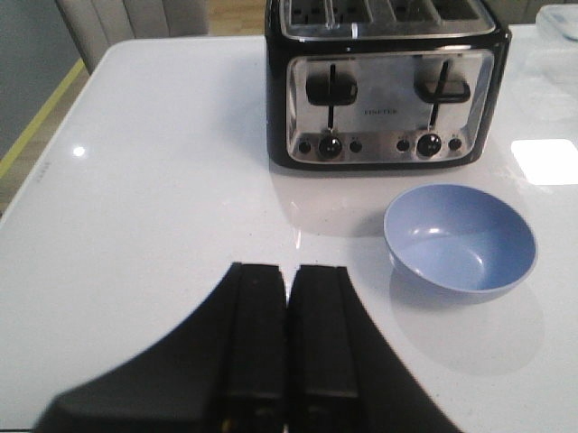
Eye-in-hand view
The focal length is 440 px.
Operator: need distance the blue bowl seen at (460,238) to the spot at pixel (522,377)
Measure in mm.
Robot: Going straight from the blue bowl seen at (460,238) to the spot at pixel (522,377) covers 145 mm.
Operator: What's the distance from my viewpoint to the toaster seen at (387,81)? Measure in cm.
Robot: From the viewpoint of this photo, the toaster seen at (387,81) is 47.2 cm away.
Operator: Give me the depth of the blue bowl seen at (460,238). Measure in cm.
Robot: Measured from the camera, the blue bowl seen at (460,238) is 46.7 cm away.
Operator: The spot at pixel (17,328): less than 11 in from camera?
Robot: Nope.
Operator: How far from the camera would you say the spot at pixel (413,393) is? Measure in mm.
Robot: The spot at pixel (413,393) has a depth from the camera of 73 mm.
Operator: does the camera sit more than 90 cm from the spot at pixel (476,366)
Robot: Nope.
